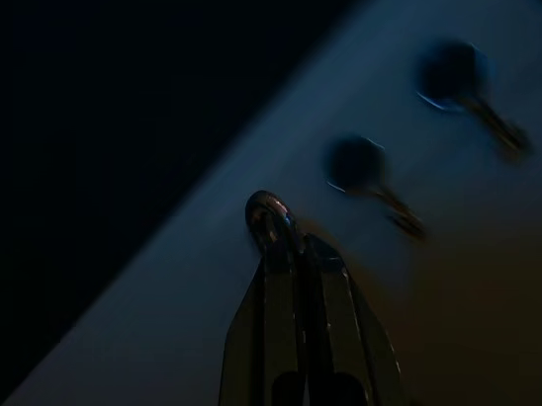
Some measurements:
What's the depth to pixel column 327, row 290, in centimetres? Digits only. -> 8.2
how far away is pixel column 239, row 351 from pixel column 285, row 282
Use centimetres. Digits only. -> 1.8
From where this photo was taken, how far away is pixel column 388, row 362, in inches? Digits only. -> 2.8
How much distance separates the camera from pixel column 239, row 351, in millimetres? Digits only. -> 73
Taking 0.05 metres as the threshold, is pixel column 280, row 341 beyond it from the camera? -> yep
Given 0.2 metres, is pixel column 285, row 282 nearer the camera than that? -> yep
